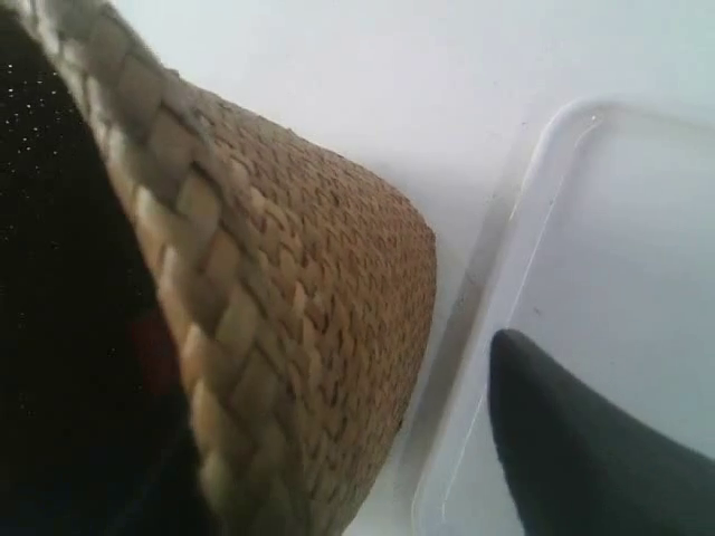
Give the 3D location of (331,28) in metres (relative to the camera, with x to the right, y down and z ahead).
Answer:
(-0.014, -0.125, 0.320)

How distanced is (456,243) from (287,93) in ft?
0.44

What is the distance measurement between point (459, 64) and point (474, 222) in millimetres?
86

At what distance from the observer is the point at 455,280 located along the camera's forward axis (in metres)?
0.29

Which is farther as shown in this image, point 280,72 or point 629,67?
point 280,72

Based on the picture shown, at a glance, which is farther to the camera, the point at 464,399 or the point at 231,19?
the point at 231,19

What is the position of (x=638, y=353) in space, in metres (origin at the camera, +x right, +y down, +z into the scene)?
(0.133, 0.052, 0.262)

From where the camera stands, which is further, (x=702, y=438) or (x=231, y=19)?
(x=231, y=19)

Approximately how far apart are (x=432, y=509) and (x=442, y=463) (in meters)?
0.02

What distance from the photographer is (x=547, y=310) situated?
0.903ft

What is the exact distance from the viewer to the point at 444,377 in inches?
11.37

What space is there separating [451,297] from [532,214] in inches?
2.32

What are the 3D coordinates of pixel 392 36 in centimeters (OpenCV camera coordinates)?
(2.0, -11.6, 30.9)

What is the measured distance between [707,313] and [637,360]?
0.122 feet

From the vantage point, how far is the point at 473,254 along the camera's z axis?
0.945 ft

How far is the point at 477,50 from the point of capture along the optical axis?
293 millimetres

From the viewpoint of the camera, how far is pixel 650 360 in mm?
260

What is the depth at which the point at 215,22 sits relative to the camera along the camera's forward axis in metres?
0.35

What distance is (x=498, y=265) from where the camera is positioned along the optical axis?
284mm

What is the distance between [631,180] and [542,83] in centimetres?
6.5

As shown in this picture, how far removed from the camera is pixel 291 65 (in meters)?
0.33
